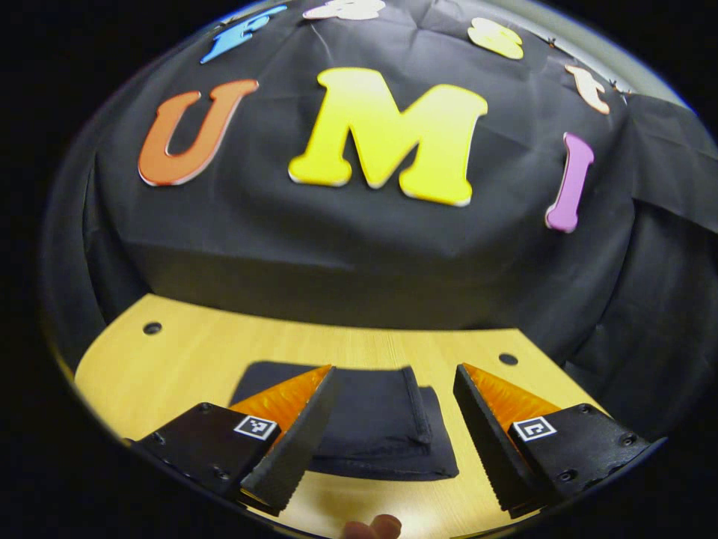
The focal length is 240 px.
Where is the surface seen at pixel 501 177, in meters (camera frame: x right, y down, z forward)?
(0.269, -0.211, 0.375)

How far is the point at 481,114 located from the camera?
320mm

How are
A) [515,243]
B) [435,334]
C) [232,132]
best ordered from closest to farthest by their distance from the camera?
1. [232,132]
2. [515,243]
3. [435,334]

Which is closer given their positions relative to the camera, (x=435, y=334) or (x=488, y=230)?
(x=488, y=230)

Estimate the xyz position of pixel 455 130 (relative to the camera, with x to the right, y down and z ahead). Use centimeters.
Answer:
(15.9, -29.1, 34.1)

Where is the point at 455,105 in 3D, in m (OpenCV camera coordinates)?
(0.158, -0.350, 0.316)

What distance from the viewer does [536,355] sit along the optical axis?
0.478m

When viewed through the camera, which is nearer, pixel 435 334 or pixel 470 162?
pixel 470 162

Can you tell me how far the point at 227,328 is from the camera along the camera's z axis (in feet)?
1.643

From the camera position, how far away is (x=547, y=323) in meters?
0.541

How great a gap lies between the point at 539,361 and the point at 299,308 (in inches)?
24.44

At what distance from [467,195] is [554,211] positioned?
0.792ft

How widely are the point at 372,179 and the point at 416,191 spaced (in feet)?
0.262

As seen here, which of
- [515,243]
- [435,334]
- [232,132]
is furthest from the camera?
[435,334]

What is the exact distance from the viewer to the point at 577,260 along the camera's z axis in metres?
0.463

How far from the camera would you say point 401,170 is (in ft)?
1.239

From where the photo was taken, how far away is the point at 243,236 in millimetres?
401

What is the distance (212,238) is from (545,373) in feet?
2.725

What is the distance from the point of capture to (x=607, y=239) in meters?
0.415

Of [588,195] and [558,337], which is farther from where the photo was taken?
[558,337]

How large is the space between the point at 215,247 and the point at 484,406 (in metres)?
0.480

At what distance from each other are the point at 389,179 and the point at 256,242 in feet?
0.872

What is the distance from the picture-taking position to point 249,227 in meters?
0.396
